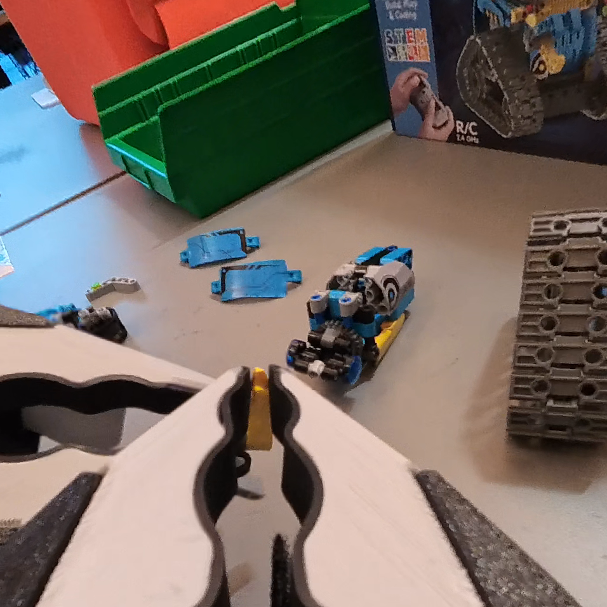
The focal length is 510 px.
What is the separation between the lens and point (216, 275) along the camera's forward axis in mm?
430

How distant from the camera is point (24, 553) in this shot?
0.068m

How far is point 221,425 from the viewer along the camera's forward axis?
4.05 inches

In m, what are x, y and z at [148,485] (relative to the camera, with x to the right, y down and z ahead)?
(-0.028, 0.033, 0.084)

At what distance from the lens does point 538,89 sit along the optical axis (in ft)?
1.413

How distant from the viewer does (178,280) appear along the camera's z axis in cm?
43.9

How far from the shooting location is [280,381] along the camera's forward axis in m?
0.123

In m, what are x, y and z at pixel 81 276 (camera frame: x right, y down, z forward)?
(-0.217, -0.017, 0.493)

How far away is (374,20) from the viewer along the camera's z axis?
515 millimetres

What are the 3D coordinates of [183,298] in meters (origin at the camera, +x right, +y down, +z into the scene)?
(-0.100, 0.004, 0.414)

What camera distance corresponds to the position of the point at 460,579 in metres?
0.068

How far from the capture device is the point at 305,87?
1.747 feet
